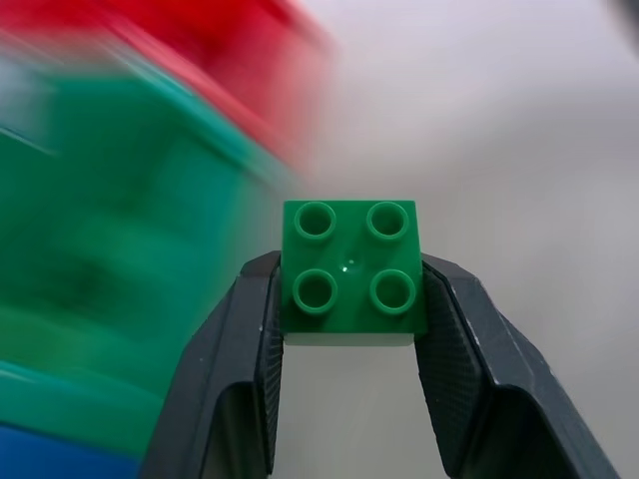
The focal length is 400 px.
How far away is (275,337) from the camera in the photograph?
71mm

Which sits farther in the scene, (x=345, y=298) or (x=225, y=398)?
(x=345, y=298)

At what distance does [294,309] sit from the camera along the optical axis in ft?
0.27

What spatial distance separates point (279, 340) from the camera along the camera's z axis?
78 mm

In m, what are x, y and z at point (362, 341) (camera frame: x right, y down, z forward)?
(0.010, 0.022, 0.087)

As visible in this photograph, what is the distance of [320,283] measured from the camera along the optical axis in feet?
0.27

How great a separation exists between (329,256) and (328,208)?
1.1 cm

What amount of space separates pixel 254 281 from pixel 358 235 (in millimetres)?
26

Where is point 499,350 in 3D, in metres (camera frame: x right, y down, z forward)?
(0.028, 0.017, 0.061)

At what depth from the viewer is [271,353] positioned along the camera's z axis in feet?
0.22

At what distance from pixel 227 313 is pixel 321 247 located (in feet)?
0.09

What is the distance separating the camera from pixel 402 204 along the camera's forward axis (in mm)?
91

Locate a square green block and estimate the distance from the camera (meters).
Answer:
(349, 271), 0.084 meters

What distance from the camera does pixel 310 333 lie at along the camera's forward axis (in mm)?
82

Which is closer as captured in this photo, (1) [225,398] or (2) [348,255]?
(1) [225,398]

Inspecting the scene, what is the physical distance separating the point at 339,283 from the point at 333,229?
0.039 ft

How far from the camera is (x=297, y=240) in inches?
3.47
